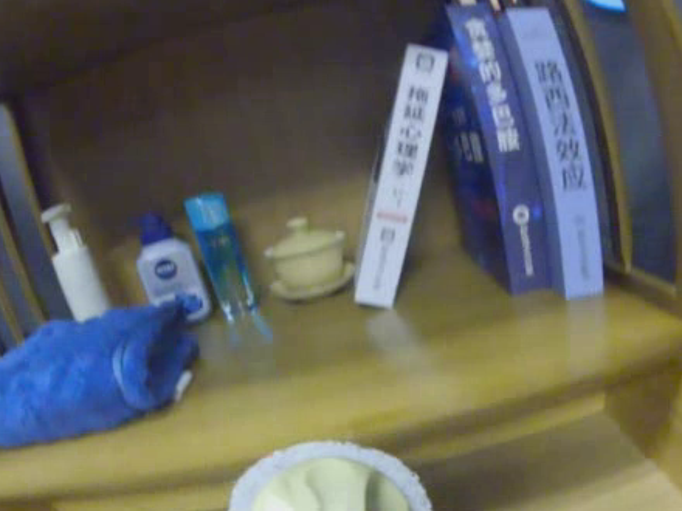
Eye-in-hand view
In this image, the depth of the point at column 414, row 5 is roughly 52.1 cm.
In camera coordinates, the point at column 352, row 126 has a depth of 54.5 cm.
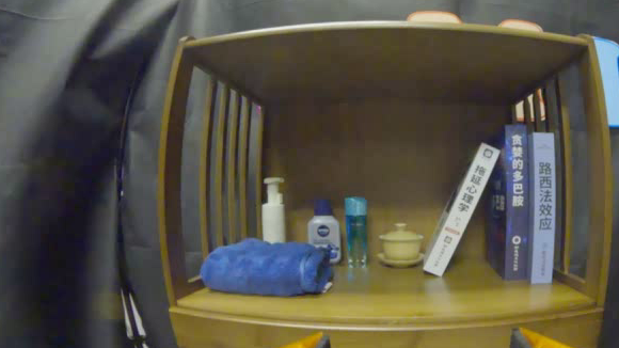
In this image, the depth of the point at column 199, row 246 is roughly 76.2 cm.
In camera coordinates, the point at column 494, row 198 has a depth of 51.8 cm.
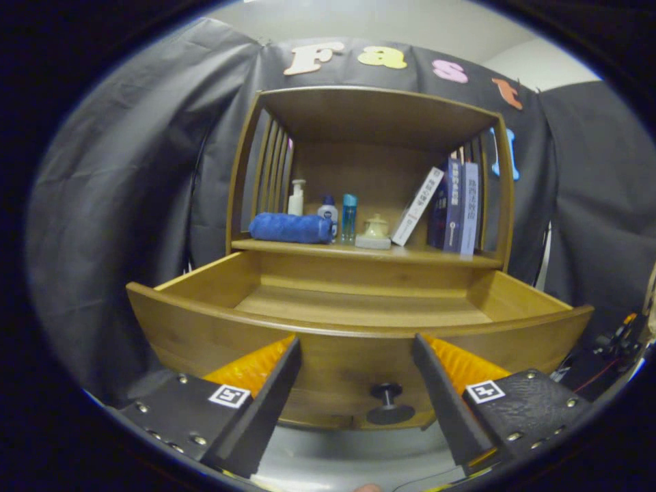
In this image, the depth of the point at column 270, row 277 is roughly 47.5 cm.
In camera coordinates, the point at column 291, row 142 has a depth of 65.5 cm.
